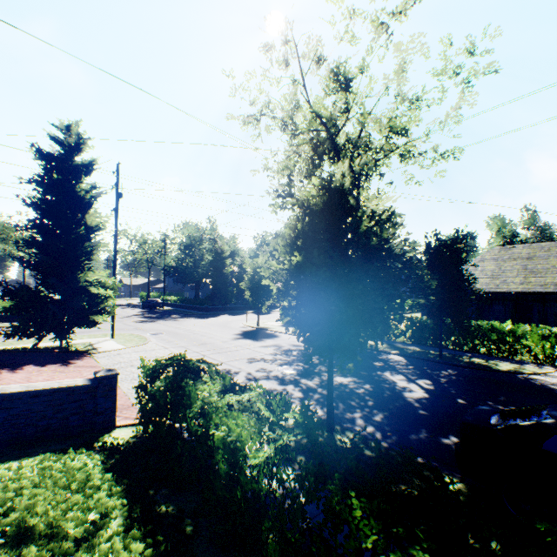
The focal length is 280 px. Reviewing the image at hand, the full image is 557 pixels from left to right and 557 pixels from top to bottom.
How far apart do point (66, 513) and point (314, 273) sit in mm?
5097

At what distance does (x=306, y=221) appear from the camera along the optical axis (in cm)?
670

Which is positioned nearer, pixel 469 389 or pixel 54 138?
pixel 469 389

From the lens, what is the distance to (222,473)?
11.8 feet

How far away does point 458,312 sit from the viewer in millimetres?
13680

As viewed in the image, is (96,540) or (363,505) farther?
(96,540)

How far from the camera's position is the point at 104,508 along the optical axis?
3645mm

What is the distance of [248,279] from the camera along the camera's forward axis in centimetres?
2497

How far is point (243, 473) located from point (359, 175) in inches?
236

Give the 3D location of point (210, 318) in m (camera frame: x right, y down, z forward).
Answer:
(-7.65, 4.53, 31.17)

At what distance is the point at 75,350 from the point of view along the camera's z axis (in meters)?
14.7

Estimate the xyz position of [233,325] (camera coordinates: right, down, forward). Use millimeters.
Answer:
(-4119, 4359, 25594)

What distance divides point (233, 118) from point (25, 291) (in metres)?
21.0

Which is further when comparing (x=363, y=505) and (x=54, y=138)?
(x=54, y=138)

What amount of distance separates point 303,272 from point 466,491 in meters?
4.75

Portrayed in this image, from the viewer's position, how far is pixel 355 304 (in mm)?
5656

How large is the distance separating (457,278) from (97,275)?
1835 cm

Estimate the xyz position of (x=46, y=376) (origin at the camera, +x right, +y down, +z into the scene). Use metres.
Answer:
(-8.16, 3.44, 9.80)

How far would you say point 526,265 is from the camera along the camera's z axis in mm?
23062

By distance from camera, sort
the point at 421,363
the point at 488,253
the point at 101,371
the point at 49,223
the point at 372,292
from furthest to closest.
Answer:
the point at 488,253
the point at 49,223
the point at 421,363
the point at 101,371
the point at 372,292

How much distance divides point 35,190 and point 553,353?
25.6m

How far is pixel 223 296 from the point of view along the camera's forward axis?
139 feet

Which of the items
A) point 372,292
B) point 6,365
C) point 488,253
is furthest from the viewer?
point 488,253
